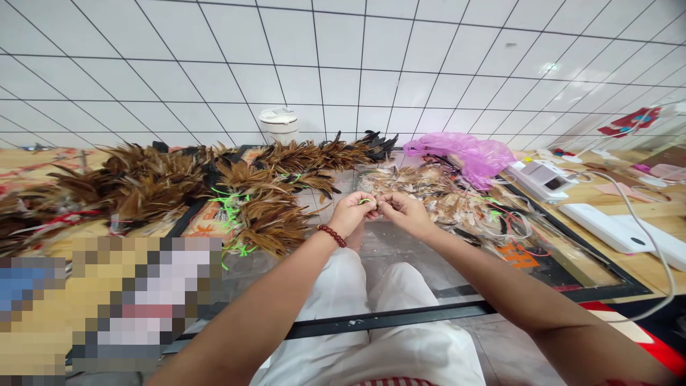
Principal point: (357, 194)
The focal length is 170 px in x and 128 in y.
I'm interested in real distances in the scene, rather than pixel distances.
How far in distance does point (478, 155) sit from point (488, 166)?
0.048 m

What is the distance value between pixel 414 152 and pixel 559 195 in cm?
40.4

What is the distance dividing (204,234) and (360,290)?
0.392 m

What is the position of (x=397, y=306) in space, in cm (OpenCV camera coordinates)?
(9.6, 35.6, 40.6)

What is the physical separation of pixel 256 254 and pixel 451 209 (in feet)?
1.316

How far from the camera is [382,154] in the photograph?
1.635 feet

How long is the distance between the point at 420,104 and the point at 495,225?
1.529 feet

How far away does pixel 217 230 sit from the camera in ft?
1.057

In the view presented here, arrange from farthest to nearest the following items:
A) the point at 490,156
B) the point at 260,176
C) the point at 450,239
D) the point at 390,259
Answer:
the point at 390,259, the point at 490,156, the point at 260,176, the point at 450,239

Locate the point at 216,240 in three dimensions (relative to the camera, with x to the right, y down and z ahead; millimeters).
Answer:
(-234, 100, 280)

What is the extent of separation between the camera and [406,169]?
454 mm

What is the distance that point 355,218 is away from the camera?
0.277 m

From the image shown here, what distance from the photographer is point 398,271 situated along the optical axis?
0.553 meters

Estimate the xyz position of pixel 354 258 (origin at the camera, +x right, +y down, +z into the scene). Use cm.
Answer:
(-0.9, 25.8, 52.1)

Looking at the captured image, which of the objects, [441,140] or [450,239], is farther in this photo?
[441,140]

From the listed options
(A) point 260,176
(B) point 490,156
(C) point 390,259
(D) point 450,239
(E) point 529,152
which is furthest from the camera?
(C) point 390,259

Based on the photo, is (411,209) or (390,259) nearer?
(411,209)

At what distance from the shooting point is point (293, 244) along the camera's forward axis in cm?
30.2

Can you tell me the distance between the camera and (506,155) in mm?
467

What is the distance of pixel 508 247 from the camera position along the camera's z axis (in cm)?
32.6

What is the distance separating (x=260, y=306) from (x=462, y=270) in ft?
0.914

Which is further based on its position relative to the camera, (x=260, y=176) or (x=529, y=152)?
(x=529, y=152)

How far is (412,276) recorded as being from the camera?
1.758 ft
